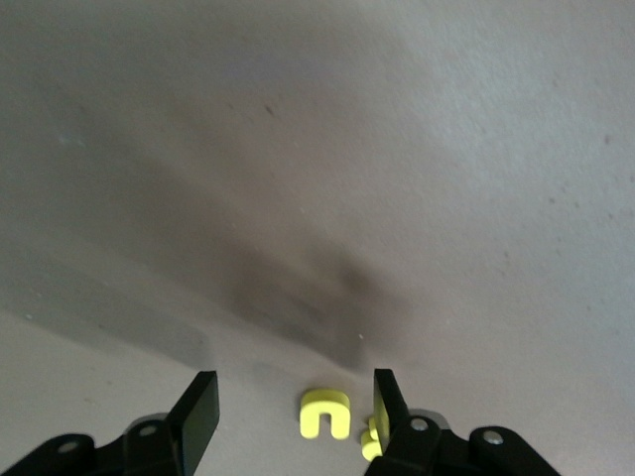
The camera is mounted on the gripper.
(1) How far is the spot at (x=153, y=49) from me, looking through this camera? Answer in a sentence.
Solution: From the lens, the spot at (x=153, y=49) is about 11.7cm away.
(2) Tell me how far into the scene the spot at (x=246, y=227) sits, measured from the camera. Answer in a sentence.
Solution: The distance from the camera to the spot at (x=246, y=227) is 14.2cm.
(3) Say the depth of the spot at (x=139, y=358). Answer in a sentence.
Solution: The spot at (x=139, y=358) is at a depth of 17.0cm.
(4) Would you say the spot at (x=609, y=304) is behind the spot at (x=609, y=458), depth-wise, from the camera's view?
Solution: no
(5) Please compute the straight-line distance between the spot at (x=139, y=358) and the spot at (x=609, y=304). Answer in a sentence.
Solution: A string stretched from the spot at (x=139, y=358) to the spot at (x=609, y=304) would measure 20.0cm.
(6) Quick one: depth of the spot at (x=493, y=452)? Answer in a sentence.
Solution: The spot at (x=493, y=452) is at a depth of 9.7cm.
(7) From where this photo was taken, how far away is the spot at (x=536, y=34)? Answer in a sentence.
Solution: Along the camera's viewing axis, the spot at (x=536, y=34) is 11.4cm out.
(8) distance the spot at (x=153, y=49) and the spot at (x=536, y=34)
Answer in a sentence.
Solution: Measured in 3D, the distance from the spot at (x=153, y=49) to the spot at (x=536, y=34) is 11.6cm.
